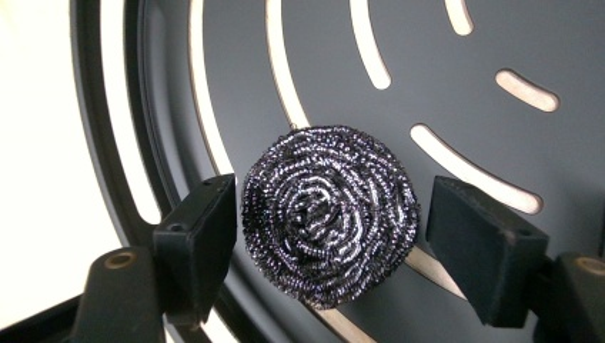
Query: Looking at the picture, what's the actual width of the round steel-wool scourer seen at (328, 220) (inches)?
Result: It's about 1.9 inches across.
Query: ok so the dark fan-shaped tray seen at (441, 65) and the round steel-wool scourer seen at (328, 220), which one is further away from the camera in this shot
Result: The dark fan-shaped tray is deeper.
